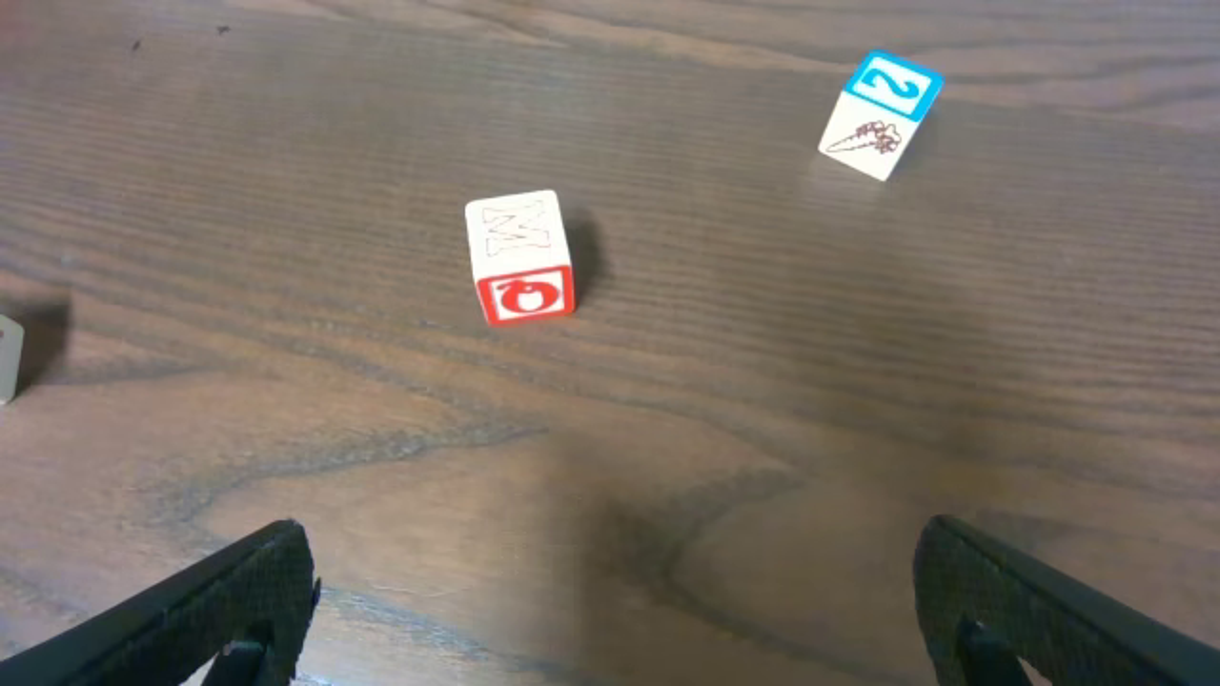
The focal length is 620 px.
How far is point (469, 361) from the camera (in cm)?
20.5
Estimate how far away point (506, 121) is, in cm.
25.7
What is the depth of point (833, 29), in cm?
28.5
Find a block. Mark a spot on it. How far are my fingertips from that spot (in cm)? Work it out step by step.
Where the fingertips would meet: pixel (603, 567), depth: about 9.5 cm
Block: pixel (891, 92), depth: about 22.2 cm
Forward = object depth - fingertip depth = 22.2 - 9.5 = 12.7 cm
Right of the fingertips: about 10.4 cm
Down from the fingertips: about -12.5 cm
Total distance = sqrt(forward^2 + right^2 + down^2) = sqrt(12.7^2 + 10.4^2 + (-12.5)^2) = 20.6 cm
